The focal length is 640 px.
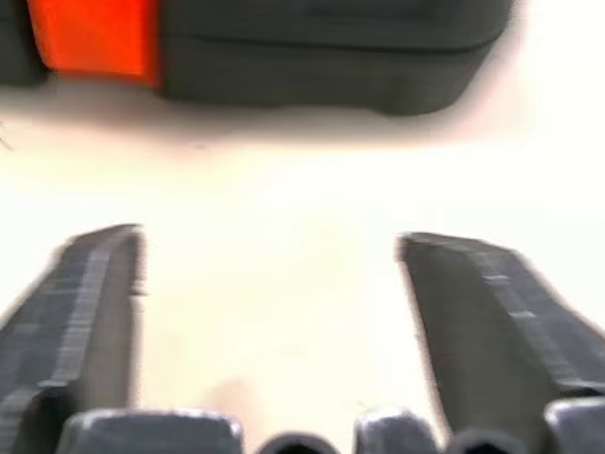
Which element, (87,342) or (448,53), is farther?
(448,53)

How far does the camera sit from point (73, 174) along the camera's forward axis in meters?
0.17

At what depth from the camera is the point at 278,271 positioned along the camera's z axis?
15.5 cm

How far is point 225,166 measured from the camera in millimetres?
176

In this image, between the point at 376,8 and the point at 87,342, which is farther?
the point at 376,8

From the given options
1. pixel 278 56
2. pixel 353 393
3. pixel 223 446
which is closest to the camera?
pixel 223 446

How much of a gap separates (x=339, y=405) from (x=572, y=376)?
0.07 m

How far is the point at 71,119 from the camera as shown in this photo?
0.18m

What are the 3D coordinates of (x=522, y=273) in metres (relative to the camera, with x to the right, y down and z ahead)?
(0.027, 0.006, 0.082)

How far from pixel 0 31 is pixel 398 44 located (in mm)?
104

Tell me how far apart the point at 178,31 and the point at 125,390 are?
0.10 metres

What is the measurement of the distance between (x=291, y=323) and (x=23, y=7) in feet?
0.34

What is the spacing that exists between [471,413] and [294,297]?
6.9cm

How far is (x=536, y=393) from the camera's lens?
0.230 feet

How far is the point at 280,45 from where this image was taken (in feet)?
0.54

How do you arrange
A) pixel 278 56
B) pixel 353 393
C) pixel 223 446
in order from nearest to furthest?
pixel 223 446 < pixel 353 393 < pixel 278 56

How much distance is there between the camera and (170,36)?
16.0cm

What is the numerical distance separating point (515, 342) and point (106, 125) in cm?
13.9

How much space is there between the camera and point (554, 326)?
7.4 cm

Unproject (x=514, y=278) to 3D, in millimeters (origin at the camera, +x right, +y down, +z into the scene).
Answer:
(26, 6, 81)

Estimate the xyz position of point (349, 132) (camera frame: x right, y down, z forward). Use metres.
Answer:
(0.014, -0.028, 0.194)

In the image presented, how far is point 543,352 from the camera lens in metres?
0.07

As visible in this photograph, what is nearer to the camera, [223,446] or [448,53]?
[223,446]
